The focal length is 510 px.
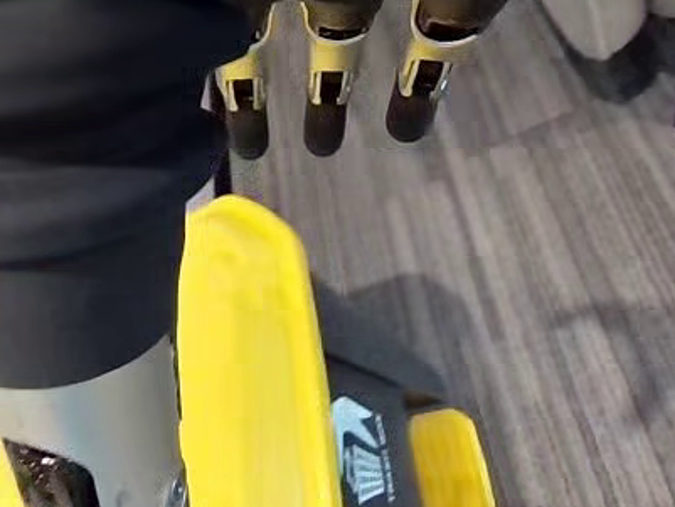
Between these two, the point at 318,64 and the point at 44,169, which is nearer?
the point at 44,169

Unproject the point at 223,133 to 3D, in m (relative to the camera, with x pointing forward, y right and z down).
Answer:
(0.064, -0.015, -0.015)

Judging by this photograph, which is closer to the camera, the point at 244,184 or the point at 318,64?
the point at 318,64

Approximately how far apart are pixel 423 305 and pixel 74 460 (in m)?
0.67

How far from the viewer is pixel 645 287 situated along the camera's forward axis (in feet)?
2.03

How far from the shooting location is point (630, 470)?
55.5cm

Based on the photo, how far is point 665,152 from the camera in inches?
26.19

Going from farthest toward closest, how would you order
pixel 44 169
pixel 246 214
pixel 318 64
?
1. pixel 246 214
2. pixel 318 64
3. pixel 44 169

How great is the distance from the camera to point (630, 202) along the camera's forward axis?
659 mm

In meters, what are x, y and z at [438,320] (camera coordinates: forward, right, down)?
(0.697, 0.129, 0.088)

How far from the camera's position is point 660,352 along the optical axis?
0.59 meters

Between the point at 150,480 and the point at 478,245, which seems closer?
the point at 150,480

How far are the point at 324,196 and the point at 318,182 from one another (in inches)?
1.19

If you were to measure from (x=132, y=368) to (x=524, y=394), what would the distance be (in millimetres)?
622

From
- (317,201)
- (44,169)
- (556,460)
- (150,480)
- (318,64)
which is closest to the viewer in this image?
(44,169)

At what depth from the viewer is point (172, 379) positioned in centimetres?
7.2

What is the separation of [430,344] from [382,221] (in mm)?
205

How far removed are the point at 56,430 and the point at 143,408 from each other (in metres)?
0.01

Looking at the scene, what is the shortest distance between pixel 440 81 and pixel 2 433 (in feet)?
0.45

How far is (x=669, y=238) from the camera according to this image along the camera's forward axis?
628mm

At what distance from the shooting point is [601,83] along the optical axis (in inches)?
28.83

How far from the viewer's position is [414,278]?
0.74 meters

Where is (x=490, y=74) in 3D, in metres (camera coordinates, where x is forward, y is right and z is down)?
(0.813, 0.226, -0.269)
